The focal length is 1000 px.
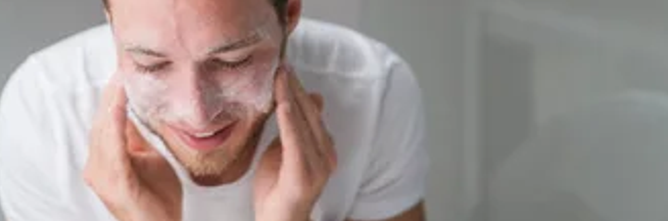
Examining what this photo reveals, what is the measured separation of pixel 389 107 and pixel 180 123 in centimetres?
24

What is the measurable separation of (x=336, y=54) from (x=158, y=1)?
0.70 ft

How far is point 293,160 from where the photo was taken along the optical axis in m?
1.05

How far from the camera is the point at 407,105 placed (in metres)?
1.12

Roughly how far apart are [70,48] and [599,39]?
0.61m

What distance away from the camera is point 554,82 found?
3.86 ft

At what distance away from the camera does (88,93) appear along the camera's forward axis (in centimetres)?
105

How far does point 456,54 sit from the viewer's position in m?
1.16

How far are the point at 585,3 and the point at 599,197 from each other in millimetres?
233

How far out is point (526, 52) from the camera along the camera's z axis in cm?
117

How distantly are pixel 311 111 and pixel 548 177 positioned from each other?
28 centimetres

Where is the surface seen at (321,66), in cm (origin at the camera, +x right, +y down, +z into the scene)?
(-1, -5, 110)

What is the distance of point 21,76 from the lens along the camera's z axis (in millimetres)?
1072

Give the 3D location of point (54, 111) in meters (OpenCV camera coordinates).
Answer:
(-0.30, 0.00, 1.05)

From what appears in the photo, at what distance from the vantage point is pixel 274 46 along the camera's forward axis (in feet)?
3.46

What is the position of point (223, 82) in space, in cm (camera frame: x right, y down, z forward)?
(-11, -3, 102)

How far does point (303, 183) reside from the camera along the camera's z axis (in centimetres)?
105

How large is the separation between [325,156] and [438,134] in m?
0.14
